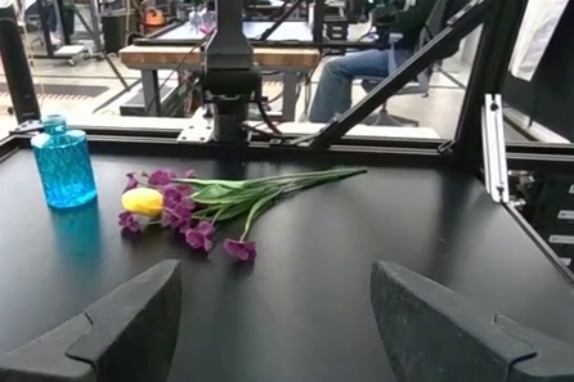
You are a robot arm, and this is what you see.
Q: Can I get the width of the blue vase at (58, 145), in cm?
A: 6.1 cm.
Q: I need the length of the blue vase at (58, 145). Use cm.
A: 11.1 cm.
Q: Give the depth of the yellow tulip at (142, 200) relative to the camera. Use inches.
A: 18.8 in.
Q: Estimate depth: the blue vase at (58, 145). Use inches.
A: 19.6 in.
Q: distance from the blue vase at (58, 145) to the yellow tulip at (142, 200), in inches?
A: 4.9 in.
